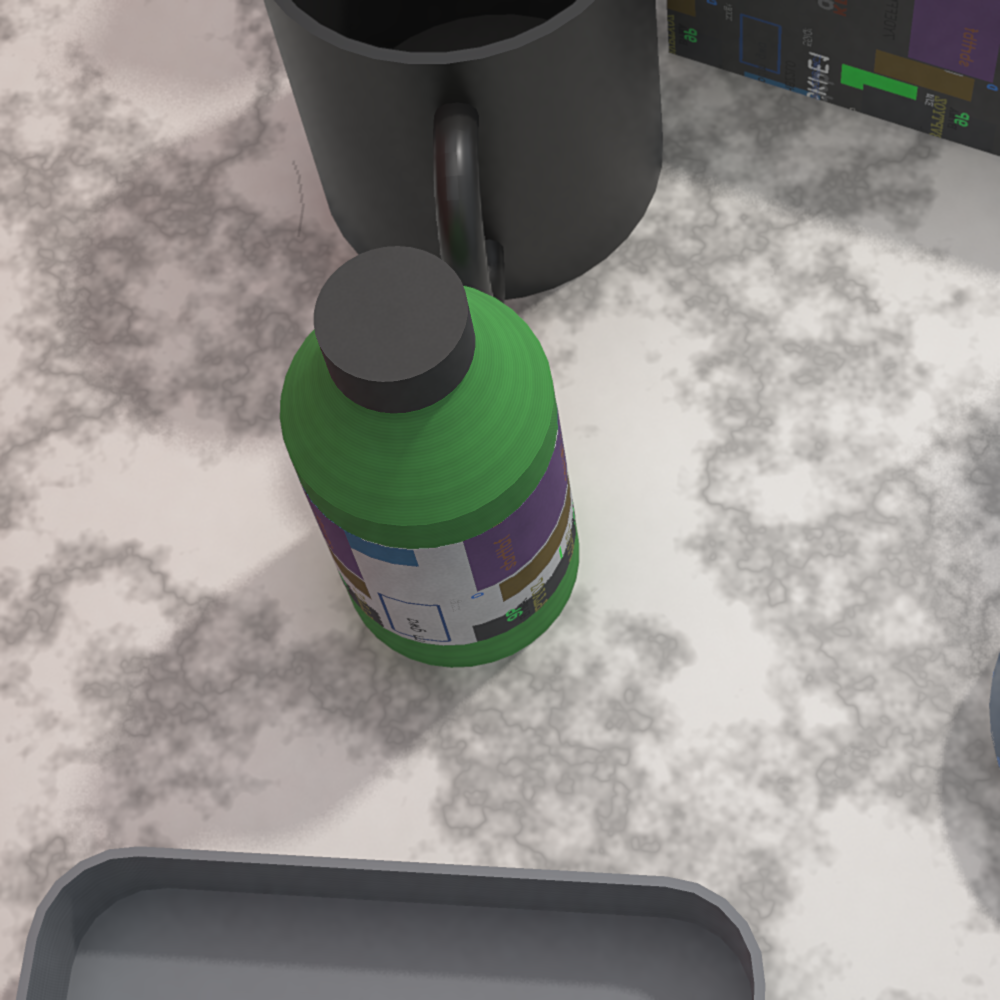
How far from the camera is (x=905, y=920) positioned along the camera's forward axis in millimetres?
462

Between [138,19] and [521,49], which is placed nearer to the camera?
[521,49]

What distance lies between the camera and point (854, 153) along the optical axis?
547mm

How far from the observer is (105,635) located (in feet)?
1.675

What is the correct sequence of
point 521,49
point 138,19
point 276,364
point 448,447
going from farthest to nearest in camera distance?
point 138,19 > point 276,364 > point 521,49 > point 448,447

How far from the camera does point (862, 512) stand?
0.504m

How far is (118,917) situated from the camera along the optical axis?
0.477 meters

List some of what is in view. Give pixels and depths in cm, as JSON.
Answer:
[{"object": "bottle", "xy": [433, 459], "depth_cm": 41.7}]

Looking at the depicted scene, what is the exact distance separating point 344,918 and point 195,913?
34 millimetres

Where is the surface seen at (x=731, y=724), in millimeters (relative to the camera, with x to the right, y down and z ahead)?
(53, 52, 485)

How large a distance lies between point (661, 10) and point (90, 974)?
293mm

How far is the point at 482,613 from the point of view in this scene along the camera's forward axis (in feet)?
1.542

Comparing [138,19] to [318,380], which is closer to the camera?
[318,380]

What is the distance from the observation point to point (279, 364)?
0.538 meters

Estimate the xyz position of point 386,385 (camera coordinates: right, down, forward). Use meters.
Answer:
(-0.022, -0.022, 0.399)

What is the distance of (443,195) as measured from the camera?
455 mm

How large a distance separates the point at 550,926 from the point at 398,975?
0.035 metres
